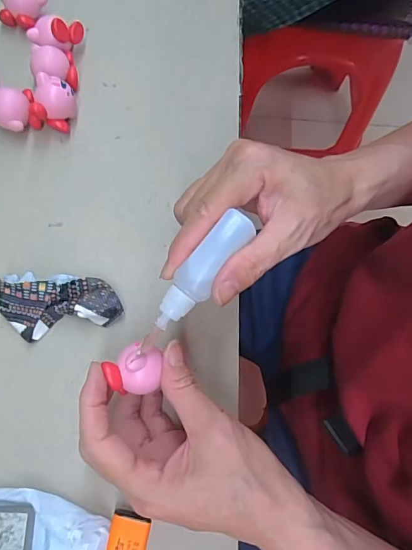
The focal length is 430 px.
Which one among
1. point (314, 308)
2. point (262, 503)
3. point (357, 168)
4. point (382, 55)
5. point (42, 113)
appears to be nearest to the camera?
point (262, 503)

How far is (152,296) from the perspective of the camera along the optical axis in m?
0.307

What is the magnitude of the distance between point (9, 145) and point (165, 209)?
133 mm

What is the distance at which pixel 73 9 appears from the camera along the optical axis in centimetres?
36.8

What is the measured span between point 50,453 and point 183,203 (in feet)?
0.586

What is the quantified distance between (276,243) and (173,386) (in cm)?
9.7

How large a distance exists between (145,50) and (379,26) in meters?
0.489

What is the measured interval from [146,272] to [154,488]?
145mm

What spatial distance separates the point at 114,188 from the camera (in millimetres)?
324

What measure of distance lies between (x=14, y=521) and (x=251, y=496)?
139 mm

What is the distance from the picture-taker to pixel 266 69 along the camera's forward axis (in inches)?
30.13

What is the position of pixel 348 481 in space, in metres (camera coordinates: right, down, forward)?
(0.119, 0.172, 0.369)

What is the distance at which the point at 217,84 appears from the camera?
14.00 inches

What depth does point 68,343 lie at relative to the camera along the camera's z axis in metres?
0.293

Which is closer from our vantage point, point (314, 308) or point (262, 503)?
point (262, 503)

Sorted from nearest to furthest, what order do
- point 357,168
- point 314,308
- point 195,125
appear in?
point 357,168
point 195,125
point 314,308

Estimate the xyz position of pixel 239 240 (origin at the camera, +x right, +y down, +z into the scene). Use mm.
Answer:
(18, -18, 230)

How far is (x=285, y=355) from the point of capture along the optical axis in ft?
1.403

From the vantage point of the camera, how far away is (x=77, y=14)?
1.210 feet

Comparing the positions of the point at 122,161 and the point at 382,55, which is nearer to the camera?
the point at 122,161

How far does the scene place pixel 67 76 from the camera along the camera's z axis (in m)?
0.332

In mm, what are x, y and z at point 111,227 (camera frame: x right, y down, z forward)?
(-71, -36, 317)
